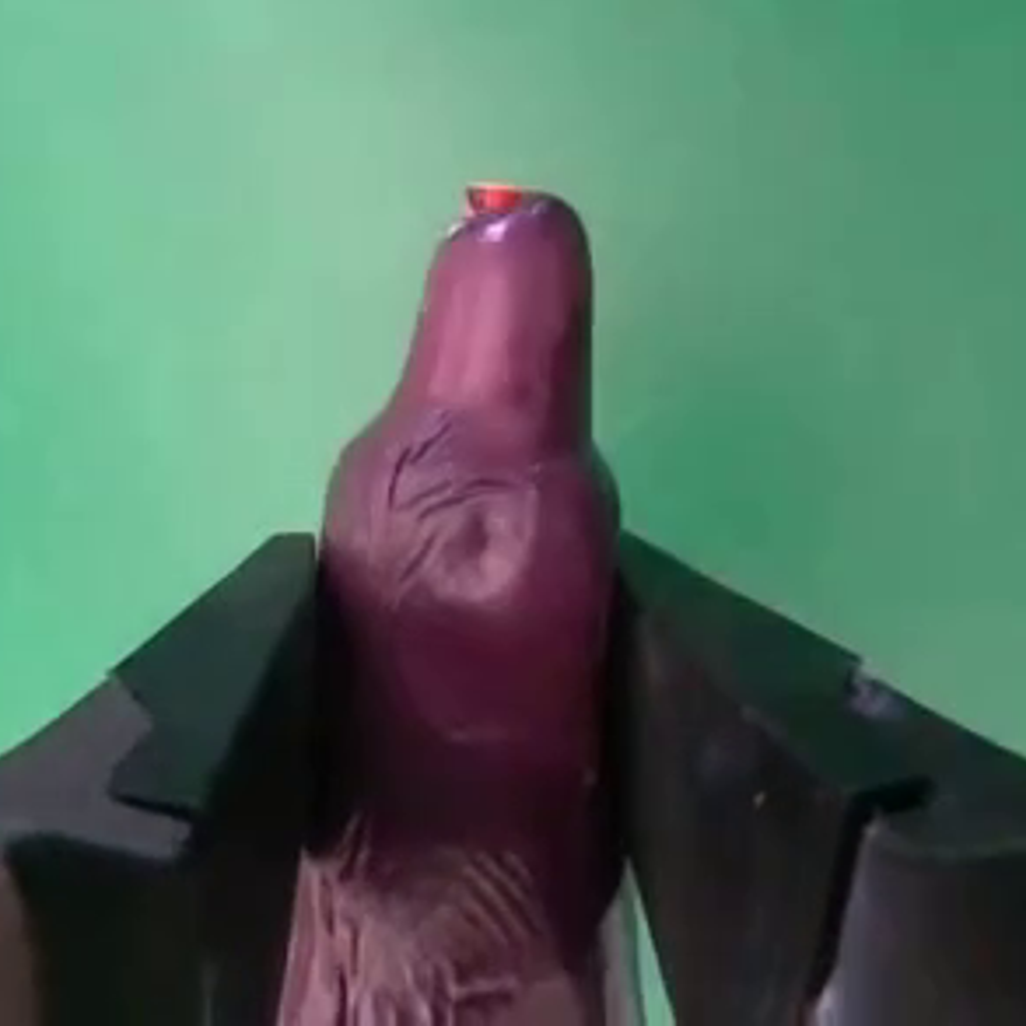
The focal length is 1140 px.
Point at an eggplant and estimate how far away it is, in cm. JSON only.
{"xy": [470, 572], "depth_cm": 8.9}
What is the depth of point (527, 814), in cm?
8.9
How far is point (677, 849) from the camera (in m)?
0.084
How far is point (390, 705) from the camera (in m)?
0.091
